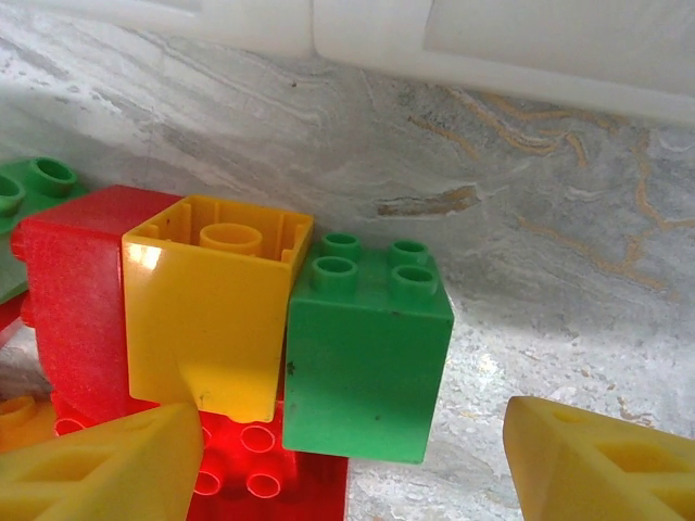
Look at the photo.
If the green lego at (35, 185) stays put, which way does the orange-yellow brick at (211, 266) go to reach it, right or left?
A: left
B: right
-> A
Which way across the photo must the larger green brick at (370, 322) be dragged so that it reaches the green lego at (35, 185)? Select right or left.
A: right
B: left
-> B
